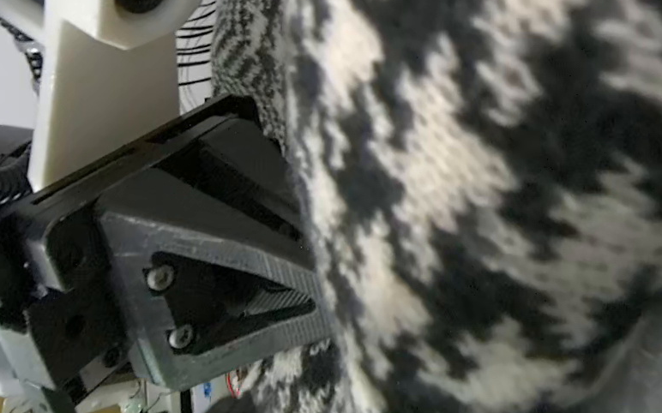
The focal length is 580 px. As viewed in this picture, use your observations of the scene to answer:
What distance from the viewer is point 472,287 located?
0.078 metres

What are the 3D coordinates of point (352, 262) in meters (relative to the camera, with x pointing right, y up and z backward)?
(0.004, -0.008, -0.096)

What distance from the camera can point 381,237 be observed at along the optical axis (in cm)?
8.7

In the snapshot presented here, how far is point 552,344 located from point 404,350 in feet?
0.078

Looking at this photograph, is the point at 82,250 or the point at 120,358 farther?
the point at 120,358

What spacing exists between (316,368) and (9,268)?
3.63 inches

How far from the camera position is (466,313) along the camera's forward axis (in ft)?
0.265

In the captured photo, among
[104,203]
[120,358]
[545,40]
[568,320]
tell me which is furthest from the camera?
[120,358]

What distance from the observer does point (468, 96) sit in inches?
2.47

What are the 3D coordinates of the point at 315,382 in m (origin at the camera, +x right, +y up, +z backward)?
(-0.002, -0.052, -0.208)

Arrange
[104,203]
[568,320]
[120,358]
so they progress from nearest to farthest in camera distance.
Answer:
1. [568,320]
2. [104,203]
3. [120,358]

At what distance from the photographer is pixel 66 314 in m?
0.200

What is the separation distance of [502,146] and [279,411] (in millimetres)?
184

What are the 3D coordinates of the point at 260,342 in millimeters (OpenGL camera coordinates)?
(-19, -37, -197)

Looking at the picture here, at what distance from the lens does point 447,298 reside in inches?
3.22

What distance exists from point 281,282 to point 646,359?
104mm

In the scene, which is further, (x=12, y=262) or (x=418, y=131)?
(x=12, y=262)

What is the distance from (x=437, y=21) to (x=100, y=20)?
0.129 metres

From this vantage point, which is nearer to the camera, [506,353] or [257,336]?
[506,353]

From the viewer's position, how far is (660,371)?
3.81 inches

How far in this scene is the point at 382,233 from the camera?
8.6 centimetres

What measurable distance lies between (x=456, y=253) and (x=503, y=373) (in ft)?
0.068

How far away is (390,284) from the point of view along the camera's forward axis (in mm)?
89
